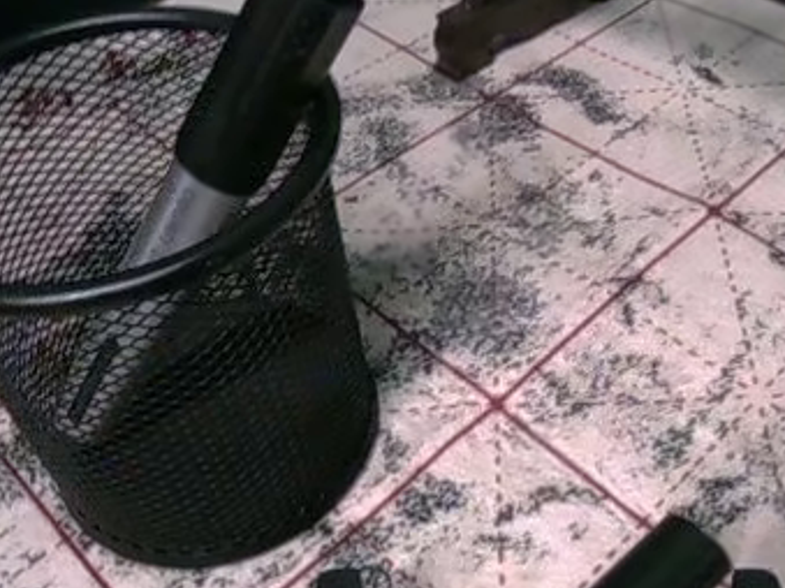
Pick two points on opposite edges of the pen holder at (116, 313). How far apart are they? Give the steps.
True size ≈ 12.8 cm
Edge pixels: (1, 47), (350, 486)
Size in the image = √((350 - 1)² + (486 - 47)²) = 561 px
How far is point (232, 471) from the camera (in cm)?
19.8
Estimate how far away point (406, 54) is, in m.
0.36
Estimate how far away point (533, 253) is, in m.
0.28
